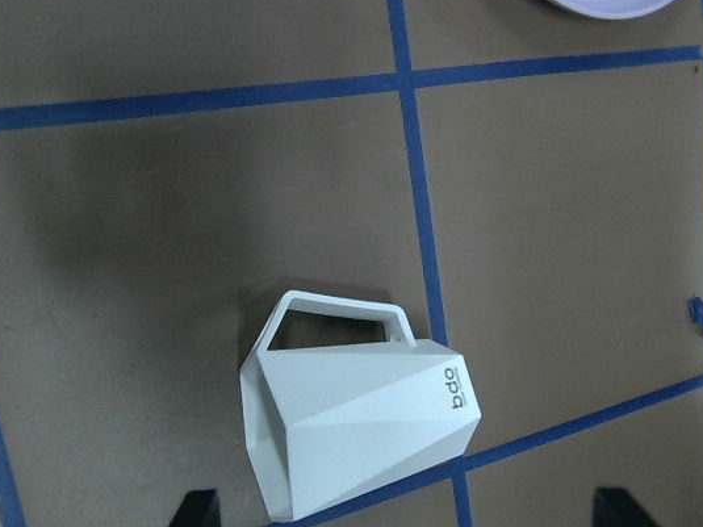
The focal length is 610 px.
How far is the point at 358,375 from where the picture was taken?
0.948ft

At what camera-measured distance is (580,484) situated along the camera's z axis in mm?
419

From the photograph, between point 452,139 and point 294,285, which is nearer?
point 294,285

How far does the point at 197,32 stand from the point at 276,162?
0.242 feet

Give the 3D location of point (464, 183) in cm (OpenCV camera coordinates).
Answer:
(6.8, -4.8, 36.6)

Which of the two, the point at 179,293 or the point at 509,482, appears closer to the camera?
the point at 179,293

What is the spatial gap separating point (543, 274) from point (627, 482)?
17.6 cm

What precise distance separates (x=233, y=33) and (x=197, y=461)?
0.223 m

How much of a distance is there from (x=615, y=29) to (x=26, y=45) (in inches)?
13.55

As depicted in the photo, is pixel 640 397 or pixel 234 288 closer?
pixel 234 288

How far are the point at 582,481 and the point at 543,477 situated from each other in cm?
3.5

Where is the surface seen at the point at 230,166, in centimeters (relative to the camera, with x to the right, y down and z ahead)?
(-6.2, -5.0, 31.7)

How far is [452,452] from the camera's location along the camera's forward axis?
0.309 metres

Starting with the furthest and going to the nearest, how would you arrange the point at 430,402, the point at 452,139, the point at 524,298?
the point at 524,298 → the point at 452,139 → the point at 430,402

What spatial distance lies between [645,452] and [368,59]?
1.117 feet

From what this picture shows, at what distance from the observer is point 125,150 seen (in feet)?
0.979

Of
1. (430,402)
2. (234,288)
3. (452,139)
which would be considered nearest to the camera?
(430,402)

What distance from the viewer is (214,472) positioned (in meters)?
0.326

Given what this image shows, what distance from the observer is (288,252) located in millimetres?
331

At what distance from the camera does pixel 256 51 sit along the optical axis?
1.039ft

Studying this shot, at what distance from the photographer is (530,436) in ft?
1.313

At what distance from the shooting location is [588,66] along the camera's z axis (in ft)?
1.281

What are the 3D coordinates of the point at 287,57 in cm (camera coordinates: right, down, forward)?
(-3.4, -10.8, 32.3)
